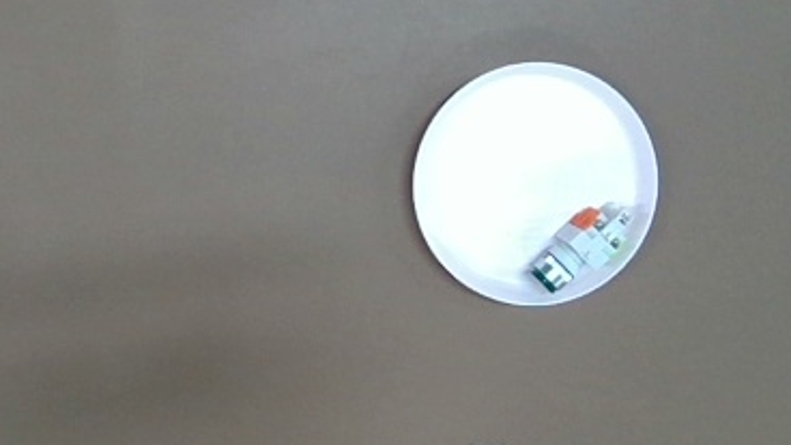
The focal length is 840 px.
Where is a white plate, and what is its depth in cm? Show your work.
Position in the image: (512, 147)
Edge pixels: (411, 184), (658, 184)
Apparent size = 658 − 411 = 247 px
Actual size ≈ 18.8 cm
Depth = focal length × actual size ÷ apparent size = 840 × 18.8 ÷ 247 = 63.9 cm
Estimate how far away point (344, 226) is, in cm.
64.9
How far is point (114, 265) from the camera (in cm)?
65.6
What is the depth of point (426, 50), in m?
0.640
